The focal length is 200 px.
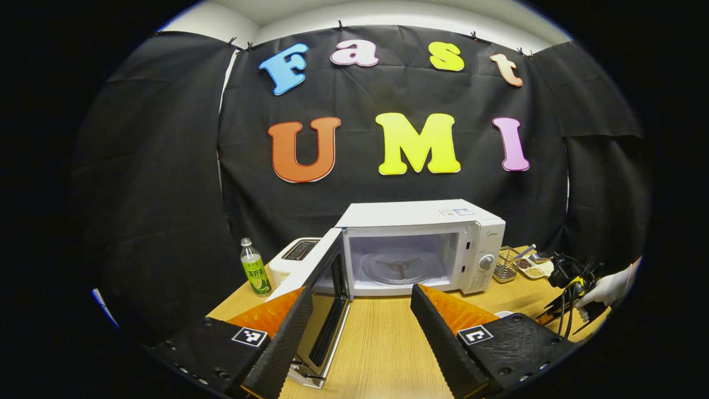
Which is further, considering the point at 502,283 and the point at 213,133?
the point at 213,133

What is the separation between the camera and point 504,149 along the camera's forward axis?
2.175 feet

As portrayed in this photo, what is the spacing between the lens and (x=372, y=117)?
28.51 inches

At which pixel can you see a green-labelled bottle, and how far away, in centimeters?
[254,275], 44.5 centimeters

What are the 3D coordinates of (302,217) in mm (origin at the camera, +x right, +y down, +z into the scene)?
(-205, 81, 761)

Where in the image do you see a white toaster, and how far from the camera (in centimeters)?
[294,257], 43.6 centimeters

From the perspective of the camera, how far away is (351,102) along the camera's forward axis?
717mm

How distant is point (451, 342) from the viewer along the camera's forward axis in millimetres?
58

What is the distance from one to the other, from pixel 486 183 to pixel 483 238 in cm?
47.2

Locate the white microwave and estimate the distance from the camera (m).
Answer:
(417, 244), 0.593 m

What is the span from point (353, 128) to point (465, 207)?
0.526 m

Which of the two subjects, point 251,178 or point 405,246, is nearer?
point 405,246

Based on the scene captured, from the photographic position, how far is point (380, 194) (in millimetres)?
764

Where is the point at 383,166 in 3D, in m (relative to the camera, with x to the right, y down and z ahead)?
(0.113, -0.146, 0.749)

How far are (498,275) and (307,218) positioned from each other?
71.4 centimetres

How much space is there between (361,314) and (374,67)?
3.313ft

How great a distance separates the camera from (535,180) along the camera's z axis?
65.7cm

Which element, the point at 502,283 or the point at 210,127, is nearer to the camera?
the point at 502,283

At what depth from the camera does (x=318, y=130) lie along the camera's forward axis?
73.0 cm

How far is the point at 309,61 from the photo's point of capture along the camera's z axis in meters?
0.677
